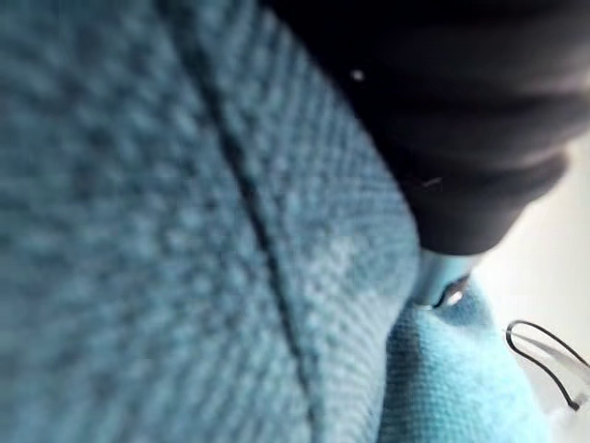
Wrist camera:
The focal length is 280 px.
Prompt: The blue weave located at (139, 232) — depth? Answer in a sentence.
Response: Seen from the camera, the blue weave located at (139, 232) lies at a depth of 3.0 cm.

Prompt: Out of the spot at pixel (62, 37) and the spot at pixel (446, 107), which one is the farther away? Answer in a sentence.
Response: Of the spot at pixel (62, 37) and the spot at pixel (446, 107), the more distant from the viewpoint is the spot at pixel (446, 107).

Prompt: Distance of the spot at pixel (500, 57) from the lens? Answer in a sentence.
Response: In this image, the depth of the spot at pixel (500, 57) is roughly 7.6 cm.

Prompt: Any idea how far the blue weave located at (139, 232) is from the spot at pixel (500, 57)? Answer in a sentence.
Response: A string stretched from the blue weave located at (139, 232) to the spot at pixel (500, 57) would measure 9.7 cm.

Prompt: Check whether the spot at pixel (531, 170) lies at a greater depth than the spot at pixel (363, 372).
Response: Yes.

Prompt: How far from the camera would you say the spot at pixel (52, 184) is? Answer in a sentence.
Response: The estimated depth of the spot at pixel (52, 184) from the camera is 2.6 cm.

